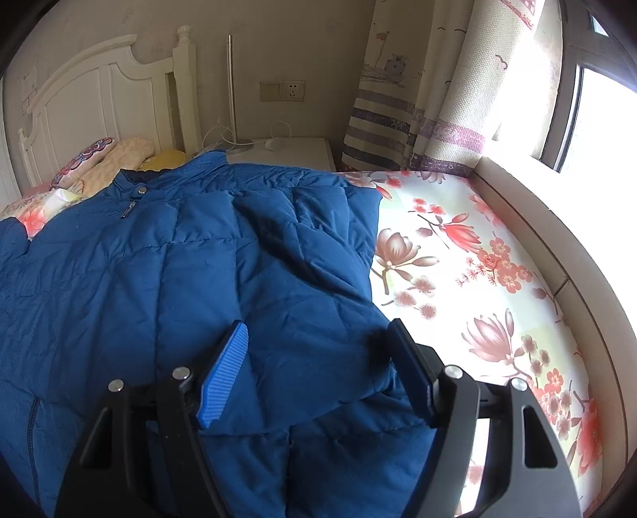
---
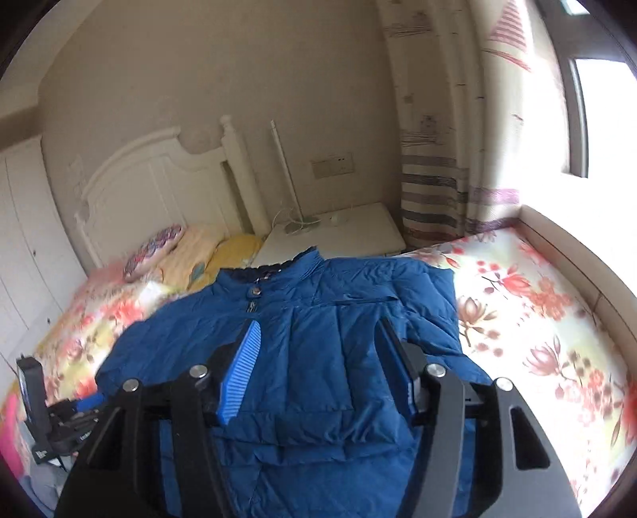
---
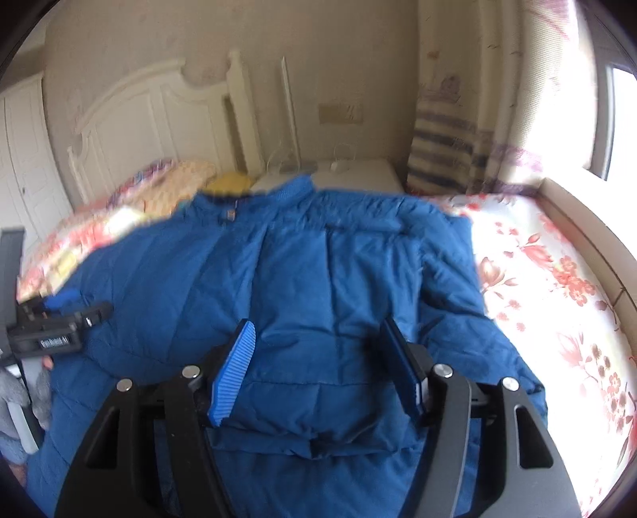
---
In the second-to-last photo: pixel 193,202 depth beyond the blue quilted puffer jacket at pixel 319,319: 32.3 in
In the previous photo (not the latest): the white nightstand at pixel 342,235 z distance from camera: 32.8 in
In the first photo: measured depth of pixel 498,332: 5.9 in
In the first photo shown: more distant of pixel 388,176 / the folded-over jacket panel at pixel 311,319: pixel 388,176
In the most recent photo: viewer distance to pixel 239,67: 26.8 in
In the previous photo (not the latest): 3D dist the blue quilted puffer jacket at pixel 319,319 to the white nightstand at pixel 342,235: 24.8 in
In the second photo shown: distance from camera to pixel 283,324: 9.3 in
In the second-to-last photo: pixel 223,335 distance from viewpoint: 9.9 in
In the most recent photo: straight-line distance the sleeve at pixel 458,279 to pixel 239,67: 39.4 in
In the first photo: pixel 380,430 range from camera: 3.4 in
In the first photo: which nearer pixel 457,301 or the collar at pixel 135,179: pixel 457,301
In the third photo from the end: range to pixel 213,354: 3.3 in
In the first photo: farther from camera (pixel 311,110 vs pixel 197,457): pixel 311,110
